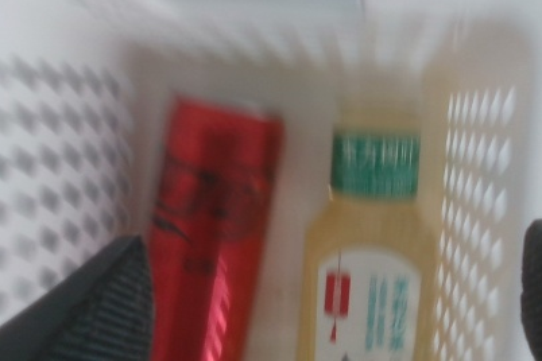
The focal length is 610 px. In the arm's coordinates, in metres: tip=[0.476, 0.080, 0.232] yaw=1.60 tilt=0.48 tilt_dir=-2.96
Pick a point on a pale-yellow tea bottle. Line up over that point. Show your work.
Pale-yellow tea bottle: at (371, 260)
Spot straight below the gripper: (368, 209)
Gap right in the image ≈ 0.002 m
Gap up in the image ≈ -0.017 m
Image right, in the arm's axes = (cos(yaw), sin(yaw)) = (cos(1.60), sin(1.60)) = (-0.029, 1.000)
Image up, in the arm's axes = (-sin(yaw), cos(yaw)) = (-1.000, -0.029)
Move = gap right × image right + gap up × image up = 0.002 × (-0.029, 1.000) + (-0.017) × (-1.000, -0.029) = (0.017, 0.002) m
Goal = tip + move = (0.476, 0.080) + (0.017, 0.002) = (0.493, 0.082) m
Length of the move = √(0.017² + 0.002²) = 0.017 m
Lined up before moving (within 0.02 m)? 0.017 < 0.02, so yes
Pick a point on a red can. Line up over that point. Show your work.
Red can: at (208, 228)
Spot straight below the gripper: (368, 209)
Gap right in the image ≈ -0.067 m
Gap up in the image ≈ -0.002 m
Image right, in the arm's axes = (cos(yaw), sin(yaw)) = (cos(1.60), sin(1.60)) = (-0.029, 1.000)
Image up, in the arm's axes = (-sin(yaw), cos(yaw)) = (-1.000, -0.029)
Move = gap right × image right + gap up × image up = -0.067 × (-0.029, 1.000) + (-0.002) × (-1.000, -0.029) = (0.004, -0.067) m
Goal = tip + move = (0.476, 0.080) + (0.004, -0.067) = (0.480, 0.013) m
Length of the move = √(0.004² + (-0.067)²) = 0.067 m
Lined up before moving (within 0.02 m)? 0.067 ≥ 0.02, so no
